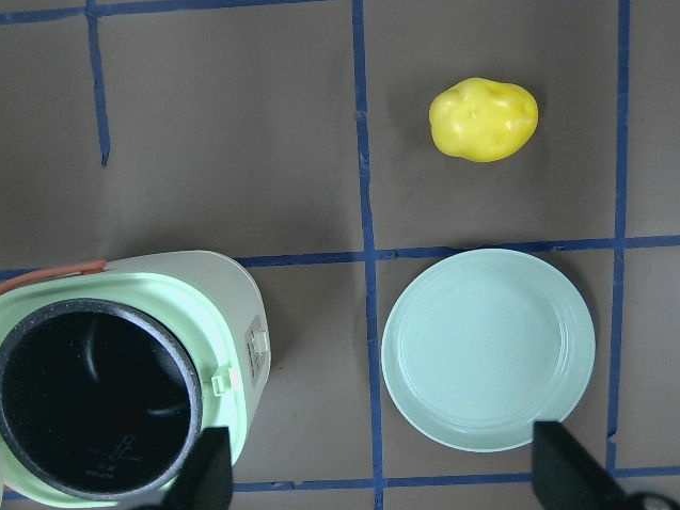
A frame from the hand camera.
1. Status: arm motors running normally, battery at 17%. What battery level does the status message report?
The battery is at 17%.
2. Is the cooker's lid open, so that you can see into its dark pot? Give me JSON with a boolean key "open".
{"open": true}
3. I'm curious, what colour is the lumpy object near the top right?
The lumpy object is yellow.
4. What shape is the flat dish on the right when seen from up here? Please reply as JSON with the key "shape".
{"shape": "round"}
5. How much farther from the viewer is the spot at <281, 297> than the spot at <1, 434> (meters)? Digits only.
0.176
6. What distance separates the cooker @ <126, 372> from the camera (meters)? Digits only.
0.433
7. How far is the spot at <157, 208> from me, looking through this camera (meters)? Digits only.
0.480
